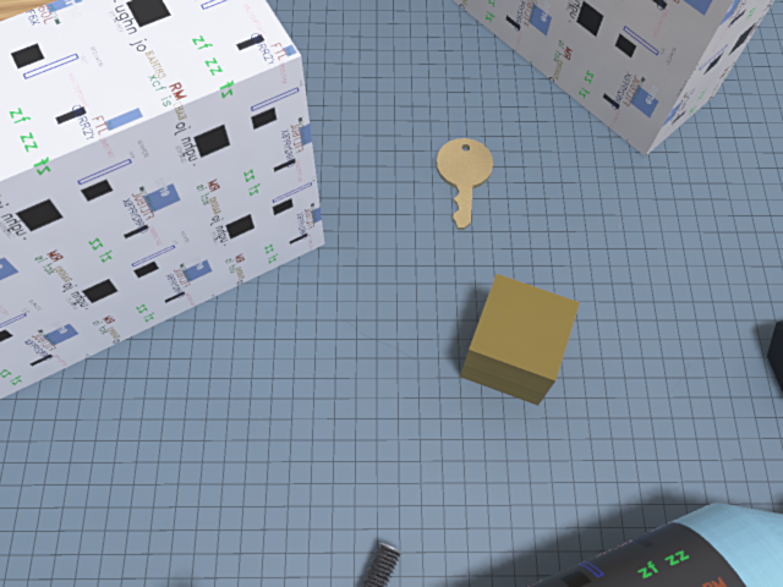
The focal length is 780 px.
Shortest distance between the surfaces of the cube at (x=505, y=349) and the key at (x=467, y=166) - 39mm
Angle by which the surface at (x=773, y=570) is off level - 19°
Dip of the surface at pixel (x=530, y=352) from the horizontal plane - 0°
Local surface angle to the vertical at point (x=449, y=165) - 90°
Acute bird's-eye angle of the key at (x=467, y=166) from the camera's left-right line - 76°
